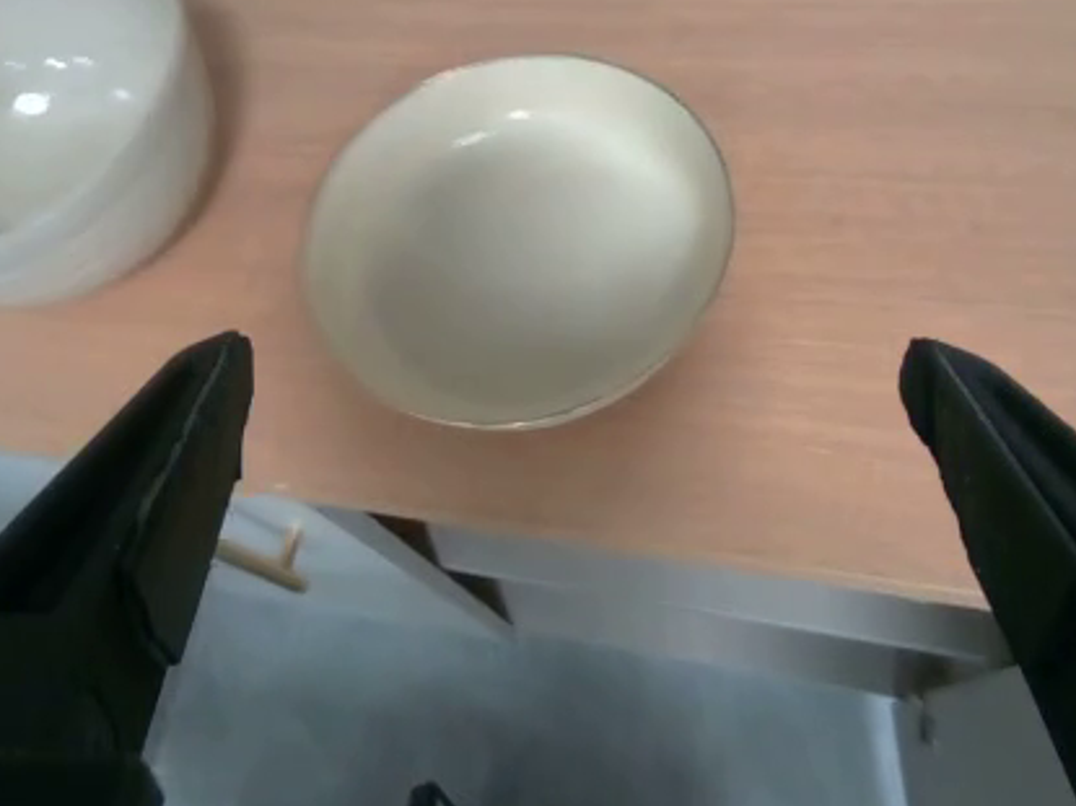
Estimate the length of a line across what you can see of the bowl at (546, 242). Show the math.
Actual size ≈ 14.2 cm
Edge pixels: (304, 242), (732, 242)
Apparent size = 732 - 304 = 428 px
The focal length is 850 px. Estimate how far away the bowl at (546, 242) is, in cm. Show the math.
Distance from the camera = focal length · actual size / apparent size = 850 · 14.2 / 428 = 28.2 cm
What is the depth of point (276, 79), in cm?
36.0
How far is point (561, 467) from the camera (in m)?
0.264
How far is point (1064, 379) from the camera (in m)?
0.241
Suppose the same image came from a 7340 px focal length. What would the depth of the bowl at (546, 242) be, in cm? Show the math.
Distance from the camera = focal length · actual size / apparent size = 7340 · 14.2 / 428 = 243.5 cm
